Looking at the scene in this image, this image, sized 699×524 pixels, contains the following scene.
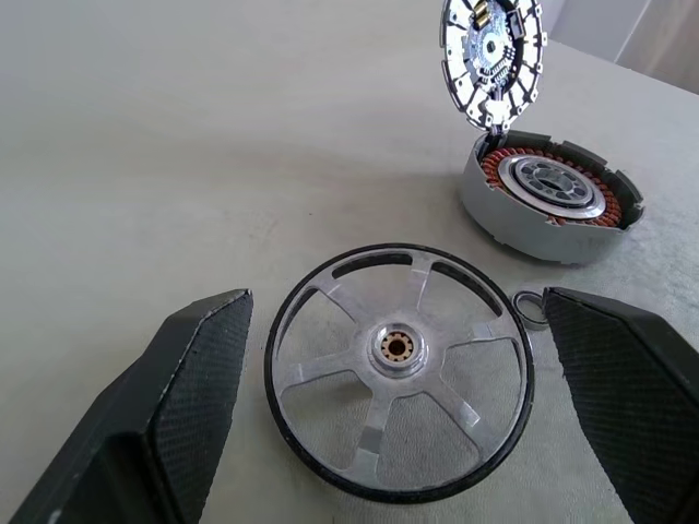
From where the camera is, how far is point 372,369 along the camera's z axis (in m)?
0.113

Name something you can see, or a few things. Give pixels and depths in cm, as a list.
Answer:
- spoked rotor (398,368): 11.1 cm
- lid (492,55): 20.7 cm

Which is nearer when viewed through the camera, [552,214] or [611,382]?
[611,382]

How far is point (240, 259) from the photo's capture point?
0.182 meters

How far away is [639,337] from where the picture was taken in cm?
7.0

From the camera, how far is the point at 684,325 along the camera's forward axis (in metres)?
0.195

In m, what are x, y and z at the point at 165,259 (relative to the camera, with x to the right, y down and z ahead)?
(-0.075, -0.003, 0.176)

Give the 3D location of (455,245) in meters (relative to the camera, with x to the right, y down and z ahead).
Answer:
(0.054, -0.010, 0.218)

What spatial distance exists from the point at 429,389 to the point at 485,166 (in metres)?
0.147

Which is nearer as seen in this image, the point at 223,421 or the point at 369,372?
the point at 223,421

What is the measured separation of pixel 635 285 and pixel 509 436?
0.470ft

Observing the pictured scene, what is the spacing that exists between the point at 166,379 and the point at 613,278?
0.219 meters

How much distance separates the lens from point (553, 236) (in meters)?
0.195

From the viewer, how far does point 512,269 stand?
0.685ft

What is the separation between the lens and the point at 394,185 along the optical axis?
0.246 m

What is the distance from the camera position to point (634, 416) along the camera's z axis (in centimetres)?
7.0

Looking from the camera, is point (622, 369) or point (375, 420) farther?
point (375, 420)

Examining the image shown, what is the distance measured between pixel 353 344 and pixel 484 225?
122 mm
